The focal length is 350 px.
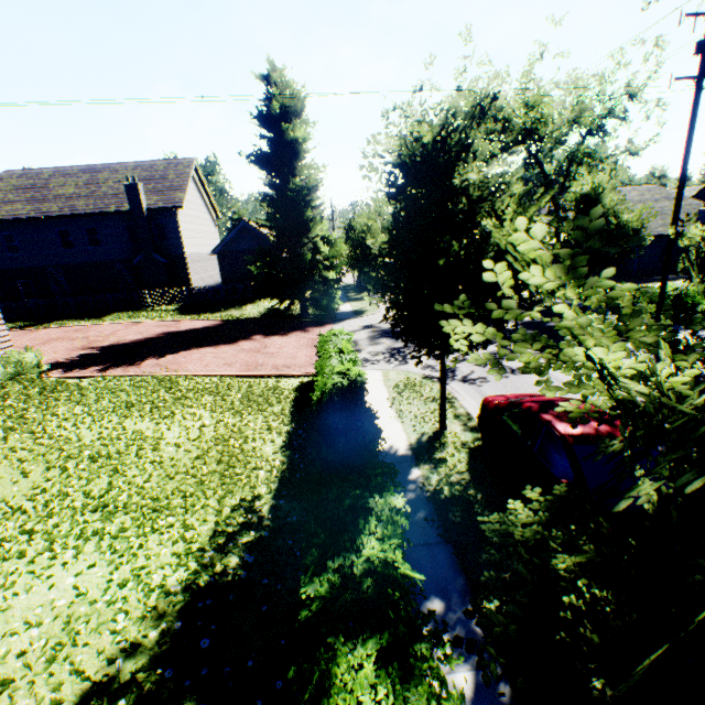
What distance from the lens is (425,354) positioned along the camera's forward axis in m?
8.38

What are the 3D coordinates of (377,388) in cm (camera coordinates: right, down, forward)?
(83, 120, 1182)

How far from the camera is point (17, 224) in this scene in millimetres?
26250

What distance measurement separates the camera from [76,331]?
65.5 feet

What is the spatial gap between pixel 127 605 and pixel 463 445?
22.0ft

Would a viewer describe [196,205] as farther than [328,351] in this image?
Yes

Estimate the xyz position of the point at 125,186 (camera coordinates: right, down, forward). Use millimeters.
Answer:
(-16496, -12022, 25562)

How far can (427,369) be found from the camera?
13.3 meters

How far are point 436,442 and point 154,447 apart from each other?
21.6 ft

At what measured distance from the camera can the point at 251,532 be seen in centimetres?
595

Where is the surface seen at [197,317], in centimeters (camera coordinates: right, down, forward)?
(-1016, -228, 2314)

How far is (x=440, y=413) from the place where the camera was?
8789mm

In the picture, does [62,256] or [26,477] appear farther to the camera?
[62,256]

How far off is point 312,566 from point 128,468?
19.3 ft

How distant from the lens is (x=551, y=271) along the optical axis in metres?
1.40

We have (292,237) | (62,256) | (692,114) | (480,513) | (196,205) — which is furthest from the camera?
(196,205)

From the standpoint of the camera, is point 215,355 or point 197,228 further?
point 197,228

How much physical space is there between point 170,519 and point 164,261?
2579cm

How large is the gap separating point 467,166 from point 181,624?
8444 millimetres

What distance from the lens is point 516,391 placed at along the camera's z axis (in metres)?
11.0

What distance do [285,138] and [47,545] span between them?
2044 centimetres

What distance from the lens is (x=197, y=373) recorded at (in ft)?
42.8

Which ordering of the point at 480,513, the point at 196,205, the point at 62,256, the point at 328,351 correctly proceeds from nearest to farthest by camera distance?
the point at 480,513 < the point at 328,351 < the point at 62,256 < the point at 196,205
